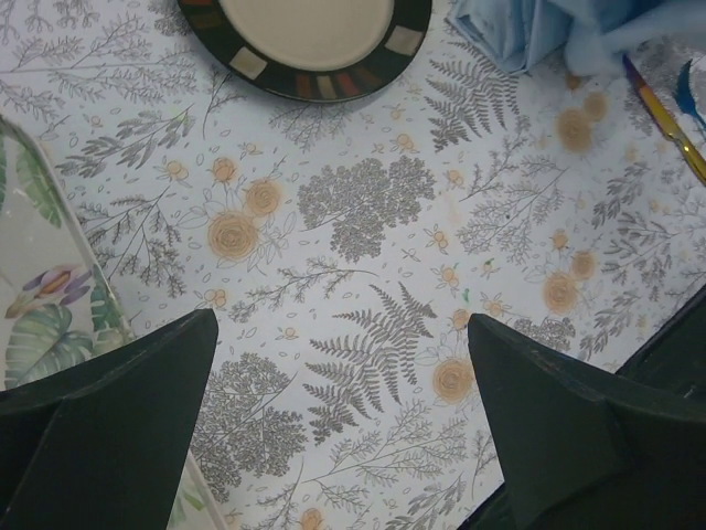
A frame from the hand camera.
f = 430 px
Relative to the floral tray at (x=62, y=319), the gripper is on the right.
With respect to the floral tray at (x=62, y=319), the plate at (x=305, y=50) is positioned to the right in the frame.
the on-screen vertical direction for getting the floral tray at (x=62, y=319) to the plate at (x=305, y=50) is up
